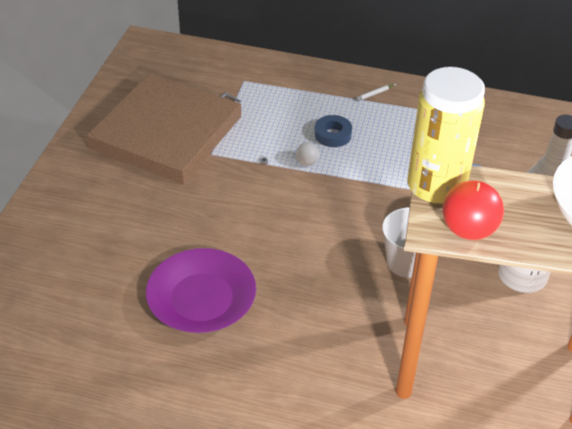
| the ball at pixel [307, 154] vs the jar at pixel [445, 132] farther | ball |
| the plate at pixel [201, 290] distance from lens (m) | 1.4 |
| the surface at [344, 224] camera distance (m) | 1.5 |
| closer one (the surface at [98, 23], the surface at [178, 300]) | surface at [178, 300] |
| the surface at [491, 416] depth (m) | 1.3 |
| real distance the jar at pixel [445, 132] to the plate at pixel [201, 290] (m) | 0.5 |
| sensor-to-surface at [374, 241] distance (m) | 1.5 |
